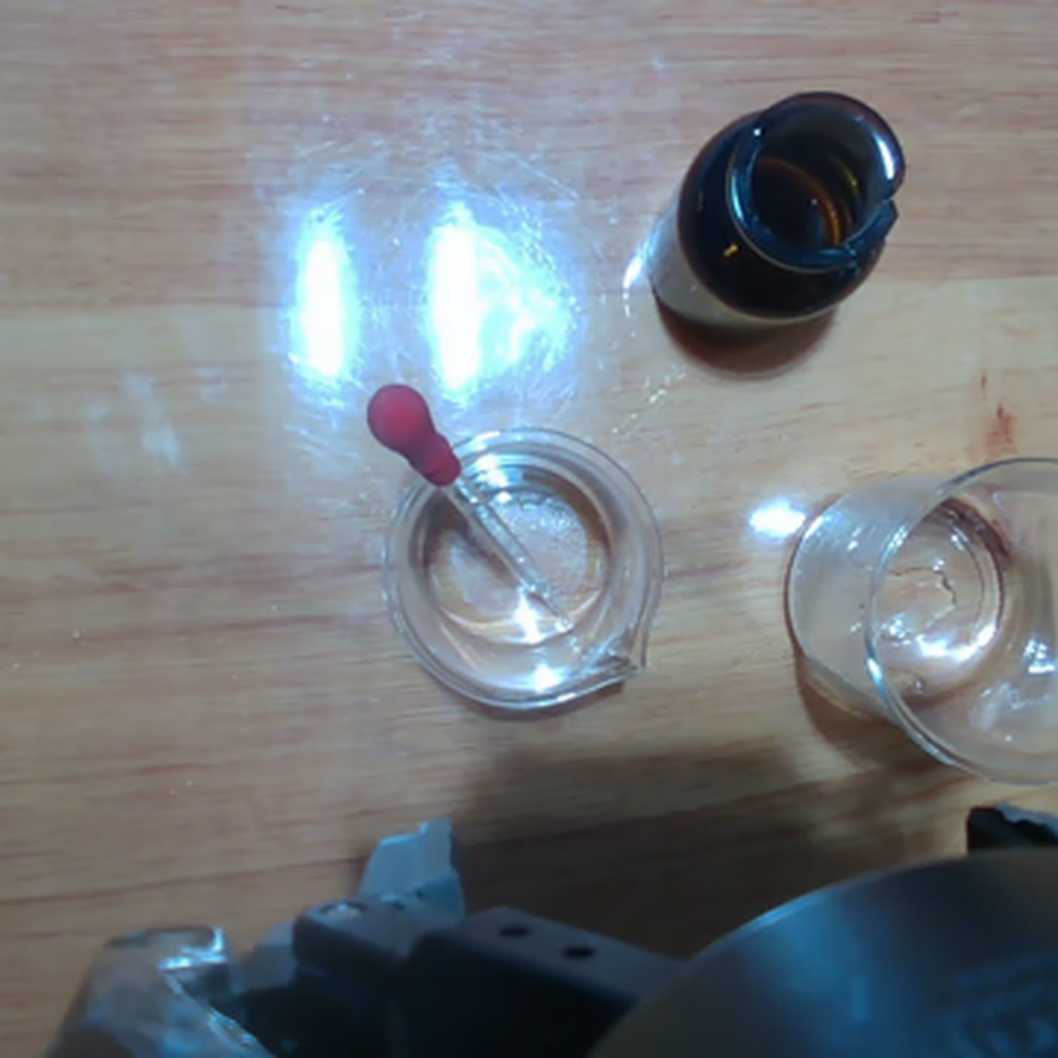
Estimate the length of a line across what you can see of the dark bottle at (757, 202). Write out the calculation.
Actual span ~ 5.2 cm
Opposite edges: (692, 168), (871, 263)
Apparent span = sqrt((871 - 692)**2 + (263 - 168)**2) = 203 px
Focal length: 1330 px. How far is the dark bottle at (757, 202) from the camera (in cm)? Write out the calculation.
Distance from the camera = focal length * actual span / apparent span = 1330 * 5.2 / 203 = 34.1 cm
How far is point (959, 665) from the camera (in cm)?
42.1
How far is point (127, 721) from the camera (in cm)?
42.6
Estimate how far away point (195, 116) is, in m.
0.422
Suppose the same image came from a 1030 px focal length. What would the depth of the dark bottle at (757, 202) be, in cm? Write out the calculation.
Distance from the camera = focal length * actual span / apparent span = 1030 * 5.2 / 203 = 26.4 cm
